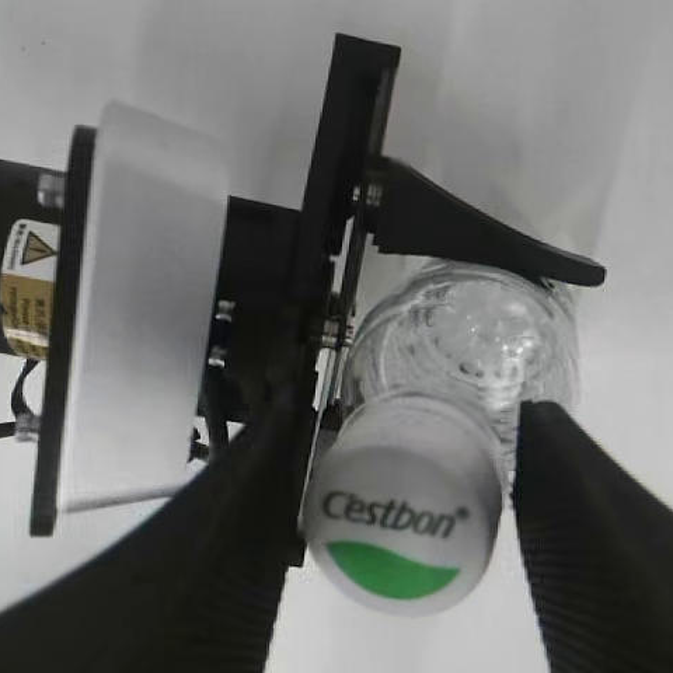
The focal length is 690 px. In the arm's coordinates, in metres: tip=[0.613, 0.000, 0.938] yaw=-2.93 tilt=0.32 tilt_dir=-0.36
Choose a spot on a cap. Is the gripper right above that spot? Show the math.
Cap: pixel (401, 526)
Going straight down, the gripper lands at: (407, 455)
Offset right in the image ≈ 0.003 m
Offset up in the image ≈ -0.005 m
Image right, in the arm's axes = (cos(yaw), sin(yaw)) = (cos(-2.93), sin(-2.93)) = (-0.978, -0.210)
Image up, in the arm's axes = (-sin(yaw), cos(yaw)) = (0.210, -0.978)
Move = offset right * image right + offset up * image up = 0.003 * (-0.978, -0.210) + (-0.005) * (0.210, -0.978) = (-0.004, 0.004) m
Target = tip + move = (0.613, 0.000) + (-0.004, 0.004) = (0.609, 0.004) m
Distance to move = sqrt((-0.004)^2 + 0.004^2) = 0.006 m
Lined up (within 0.02 m)? 0.006 < 0.02, so yes
